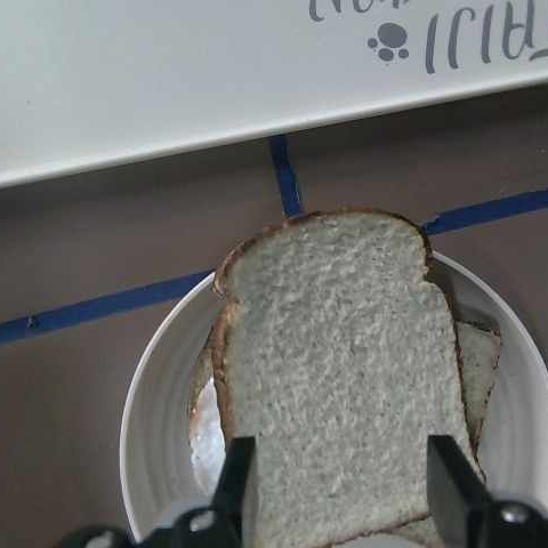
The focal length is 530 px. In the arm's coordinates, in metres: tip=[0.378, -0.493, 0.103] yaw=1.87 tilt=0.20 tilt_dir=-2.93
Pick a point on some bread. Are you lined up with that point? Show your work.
Bread: at (320, 376)
Where the gripper would land: (328, 427)
Gap right in the image ≈ -0.003 m
Gap up in the image ≈ 0.021 m
Image right, in the arm's axes = (cos(yaw), sin(yaw)) = (cos(1.87), sin(1.87)) = (-0.295, 0.956)
Image up, in the arm's axes = (-sin(yaw), cos(yaw)) = (-0.956, -0.295)
Move = gap right * image right + gap up * image up = -0.003 * (-0.295, 0.956) + 0.021 * (-0.956, -0.295) = (-0.019, -0.009) m
New position = tip + move = (0.378, -0.493) + (-0.019, -0.009) = (0.359, -0.502) m
Length of the move = sqrt((-0.019)^2 + (-0.009)^2) = 0.021 m
Lined up (within 0.02 m)? 0.021 >= 0.02, so no
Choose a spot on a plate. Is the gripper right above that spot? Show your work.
Plate: at (521, 450)
Where the gripper would land: (328, 427)
Gap right in the image ≈ 0.094 m
Gap up in the image ≈ -0.021 m
Image right, in the arm's axes = (cos(yaw), sin(yaw)) = (cos(1.87), sin(1.87)) = (-0.295, 0.956)
Image up, in the arm's axes = (-sin(yaw), cos(yaw)) = (-0.956, -0.295)
Move = gap right * image right + gap up * image up = 0.094 * (-0.295, 0.956) + (-0.021) * (-0.956, -0.295) = (-0.008, 0.096) m
New position = tip + move = (0.378, -0.493) + (-0.008, 0.096) = (0.370, -0.397) m
Length of the move = sqrt((-0.008)^2 + 0.096^2) = 0.096 m
Lined up (within 0.02 m)? 0.096 >= 0.02, so no
